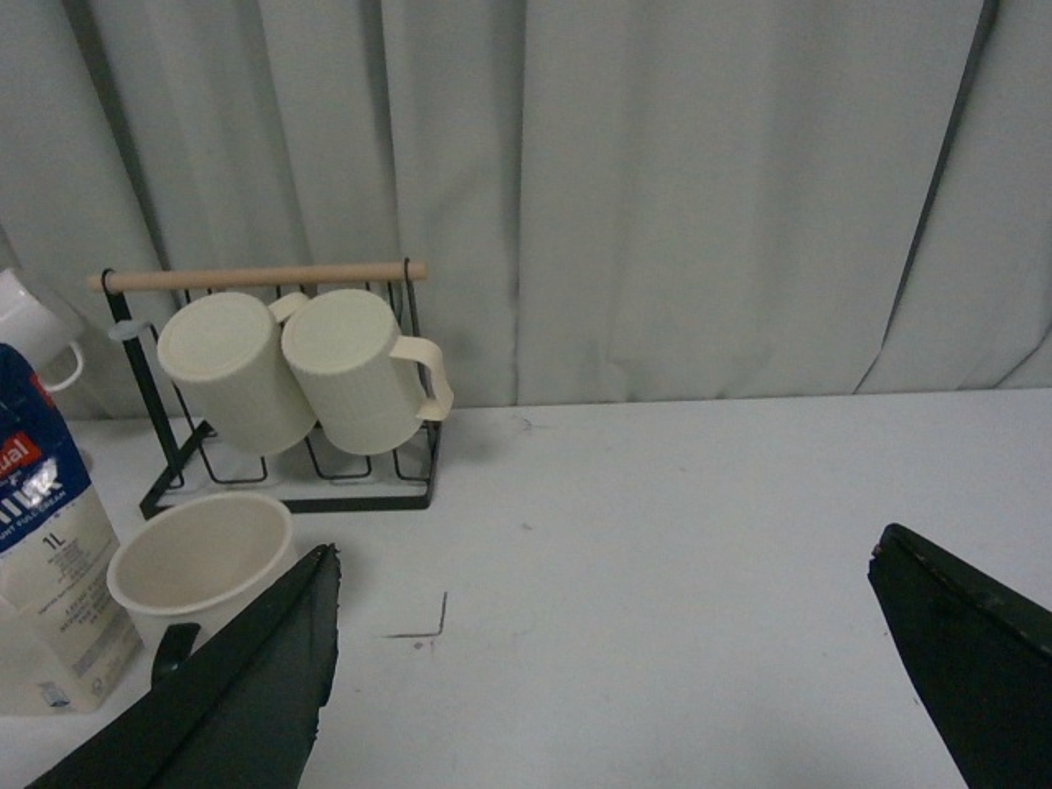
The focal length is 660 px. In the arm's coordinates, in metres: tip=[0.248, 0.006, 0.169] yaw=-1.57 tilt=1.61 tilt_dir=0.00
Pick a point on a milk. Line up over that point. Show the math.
Milk: at (41, 544)
Spot straight below the gripper: below the picture
Gap right in the picture ≈ -0.250 m
Gap up in the picture ≈ 0.171 m
Picture right, in the arm's axes = (cos(yaw), sin(yaw)) = (cos(-1.57), sin(-1.57)) = (0.001, -1.000)
Picture up, in the arm's axes = (-sin(yaw), cos(yaw)) = (1.000, 0.001)
Move = gap right × picture right + gap up × picture up = -0.250 × (0.001, -1.000) + 0.171 × (1.000, 0.001) = (0.171, 0.250) m
New position = tip + move = (0.248, 0.006) + (0.171, 0.250) = (0.419, 0.256) m
Length of the move = √(0.171² + 0.250²) = 0.303 m
Lined up already (within 0.02 m)? 0.303 ≥ 0.02, so no
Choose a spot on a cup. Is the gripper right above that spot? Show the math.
Cup: at (199, 551)
Spot straight below the gripper: below the picture
Gap right in the picture ≈ -0.213 m
Gap up in the picture ≈ 0.230 m
Picture right, in the arm's axes = (cos(yaw), sin(yaw)) = (cos(-1.57), sin(-1.57)) = (0.001, -1.000)
Picture up, in the arm's axes = (-sin(yaw), cos(yaw)) = (1.000, 0.001)
Move = gap right × picture right + gap up × picture up = -0.213 × (0.001, -1.000) + 0.230 × (1.000, 0.001) = (0.230, 0.213) m
New position = tip + move = (0.248, 0.006) + (0.230, 0.213) = (0.478, 0.219) m
Length of the move = √(0.230² + 0.213²) = 0.313 m
Lined up (within 0.02 m)? 0.313 ≥ 0.02, so no
